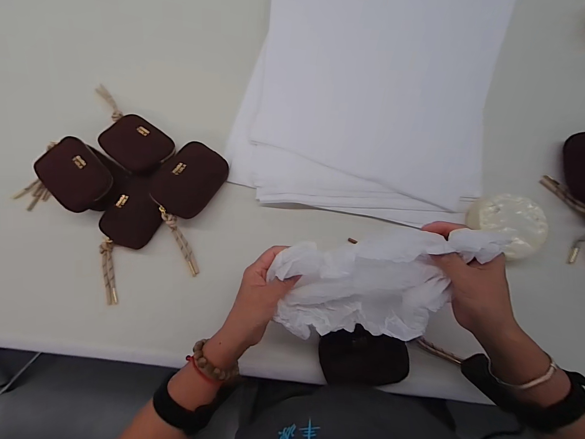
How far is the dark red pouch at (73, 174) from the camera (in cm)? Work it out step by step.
Endpoints: (49, 148), (98, 201)
Physical size ~ 11.2 cm
Size in the image = sqrt((98 - 49)**2 + (201 - 148)**2) = 72 px
Focal length ~ 280 px
Depth = focal length * physical size / size in the image = 280 * 11.2 / 72 = 43.6 cm
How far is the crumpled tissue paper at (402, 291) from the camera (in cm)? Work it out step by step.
Endpoints: (274, 258), (502, 252)
Physical size ~ 25.1 cm
Size in the image = sqrt((502 - 274)**2 + (258 - 252)**2) = 228 px
Depth = focal length * physical size / size in the image = 280 * 25.1 / 228 = 30.8 cm
